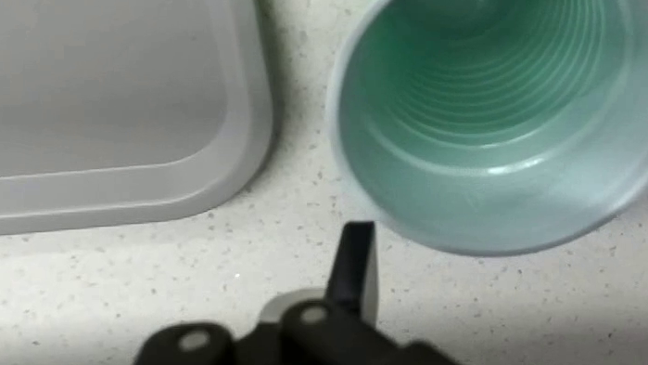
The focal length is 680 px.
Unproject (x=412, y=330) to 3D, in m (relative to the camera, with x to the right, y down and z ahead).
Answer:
(0.050, 0.082, 0.373)

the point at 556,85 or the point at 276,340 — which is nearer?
the point at 276,340

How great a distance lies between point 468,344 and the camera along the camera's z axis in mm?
379

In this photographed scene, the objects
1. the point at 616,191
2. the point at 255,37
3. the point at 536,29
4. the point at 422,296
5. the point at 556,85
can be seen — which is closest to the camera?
the point at 616,191

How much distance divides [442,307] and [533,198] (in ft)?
0.581

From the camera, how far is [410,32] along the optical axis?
0.259m

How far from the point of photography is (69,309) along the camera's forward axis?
36.7 centimetres

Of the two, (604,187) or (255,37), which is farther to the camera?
(255,37)

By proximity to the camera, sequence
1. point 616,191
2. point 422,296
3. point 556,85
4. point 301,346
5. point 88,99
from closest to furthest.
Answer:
point 301,346, point 616,191, point 556,85, point 88,99, point 422,296

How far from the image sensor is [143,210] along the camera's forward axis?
31.0cm

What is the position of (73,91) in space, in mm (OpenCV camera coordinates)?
(-100, -37, 294)

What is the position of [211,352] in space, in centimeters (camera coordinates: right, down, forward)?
(-1.7, 2.6, 10.7)

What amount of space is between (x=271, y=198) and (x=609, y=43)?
7.08 inches

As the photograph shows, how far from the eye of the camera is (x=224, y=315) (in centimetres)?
36.9

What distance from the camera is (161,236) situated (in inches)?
13.36

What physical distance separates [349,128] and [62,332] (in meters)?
0.260

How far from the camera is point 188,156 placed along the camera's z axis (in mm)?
309

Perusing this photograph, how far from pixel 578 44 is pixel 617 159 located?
47 millimetres

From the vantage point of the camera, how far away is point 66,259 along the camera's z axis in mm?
349

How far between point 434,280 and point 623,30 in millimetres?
199

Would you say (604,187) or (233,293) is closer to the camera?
(604,187)

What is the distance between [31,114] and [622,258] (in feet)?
0.945

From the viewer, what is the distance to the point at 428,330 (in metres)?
0.373
